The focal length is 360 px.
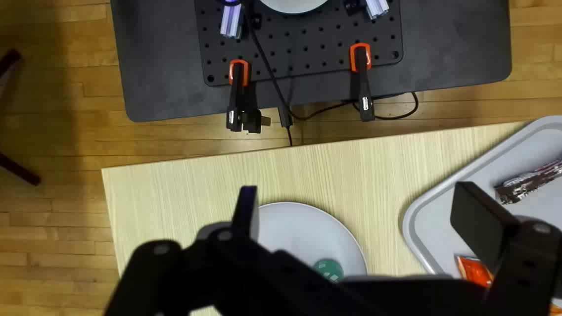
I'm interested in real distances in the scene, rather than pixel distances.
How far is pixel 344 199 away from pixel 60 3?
144.5 cm

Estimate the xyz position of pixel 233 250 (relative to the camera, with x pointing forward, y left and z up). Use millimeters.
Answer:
(102, 13, -26)

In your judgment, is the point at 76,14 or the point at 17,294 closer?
the point at 76,14

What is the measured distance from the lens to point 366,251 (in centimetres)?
59.5

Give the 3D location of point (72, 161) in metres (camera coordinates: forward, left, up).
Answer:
(1.482, 0.843, -0.016)

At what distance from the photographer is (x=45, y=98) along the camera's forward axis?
1473mm

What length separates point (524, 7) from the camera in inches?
45.31

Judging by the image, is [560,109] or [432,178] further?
[560,109]

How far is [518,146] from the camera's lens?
53.7cm

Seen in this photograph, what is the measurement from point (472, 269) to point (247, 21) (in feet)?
1.66

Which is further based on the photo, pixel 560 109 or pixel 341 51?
pixel 560 109

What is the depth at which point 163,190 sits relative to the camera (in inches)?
25.27

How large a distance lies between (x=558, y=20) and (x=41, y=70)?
6.150 ft

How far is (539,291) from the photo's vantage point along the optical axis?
0.08m

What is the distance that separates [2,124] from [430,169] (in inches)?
66.50

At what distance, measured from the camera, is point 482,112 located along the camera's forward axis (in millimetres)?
1198

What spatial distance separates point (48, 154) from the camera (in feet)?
4.91

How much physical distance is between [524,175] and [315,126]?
2.674ft

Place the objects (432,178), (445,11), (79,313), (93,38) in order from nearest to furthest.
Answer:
1. (445,11)
2. (432,178)
3. (93,38)
4. (79,313)

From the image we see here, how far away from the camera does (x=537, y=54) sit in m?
1.15

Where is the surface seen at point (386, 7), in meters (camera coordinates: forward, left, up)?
(0.508, -0.149, 0.213)

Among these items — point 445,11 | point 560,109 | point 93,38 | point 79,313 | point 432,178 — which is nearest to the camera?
point 445,11

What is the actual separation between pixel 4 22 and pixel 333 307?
188.5 centimetres
